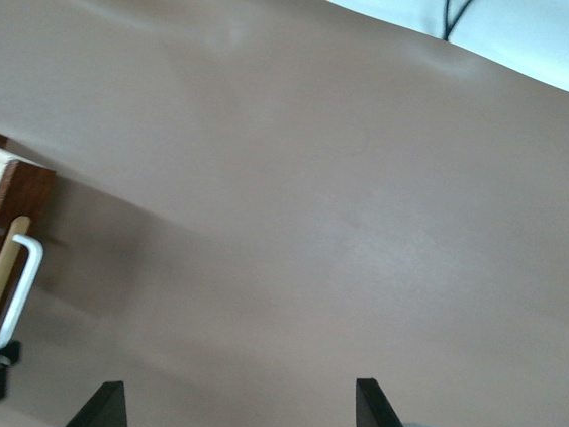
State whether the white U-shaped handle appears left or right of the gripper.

left

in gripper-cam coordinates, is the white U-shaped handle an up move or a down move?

up

